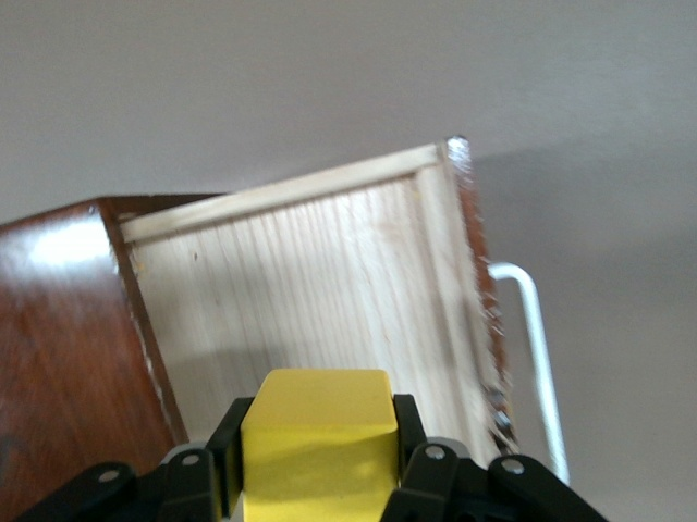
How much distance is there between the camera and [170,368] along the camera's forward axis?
32.7 centimetres

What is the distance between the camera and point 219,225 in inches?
12.01

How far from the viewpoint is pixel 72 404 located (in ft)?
0.722

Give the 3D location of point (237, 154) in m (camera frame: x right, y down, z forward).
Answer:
(-0.111, -0.106, 0.414)

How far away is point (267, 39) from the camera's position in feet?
1.286

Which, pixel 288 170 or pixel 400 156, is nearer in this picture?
pixel 400 156

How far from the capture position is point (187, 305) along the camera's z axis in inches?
12.47

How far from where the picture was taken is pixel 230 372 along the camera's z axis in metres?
0.324

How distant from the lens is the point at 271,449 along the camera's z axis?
12.9cm

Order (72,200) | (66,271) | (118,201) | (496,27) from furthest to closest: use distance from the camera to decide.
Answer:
1. (72,200)
2. (496,27)
3. (118,201)
4. (66,271)

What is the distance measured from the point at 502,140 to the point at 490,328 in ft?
0.699

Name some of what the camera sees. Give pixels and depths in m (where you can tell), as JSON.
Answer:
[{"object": "block", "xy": [315, 431], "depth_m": 0.128}, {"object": "handle", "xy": [539, 358]}]

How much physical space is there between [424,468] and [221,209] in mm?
196

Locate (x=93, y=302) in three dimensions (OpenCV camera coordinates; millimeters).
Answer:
(-132, 21, 214)

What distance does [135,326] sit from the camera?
213mm

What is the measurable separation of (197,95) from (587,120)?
361 mm

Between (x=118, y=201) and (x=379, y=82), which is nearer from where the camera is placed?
(x=118, y=201)

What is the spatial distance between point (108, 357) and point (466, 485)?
0.620 ft
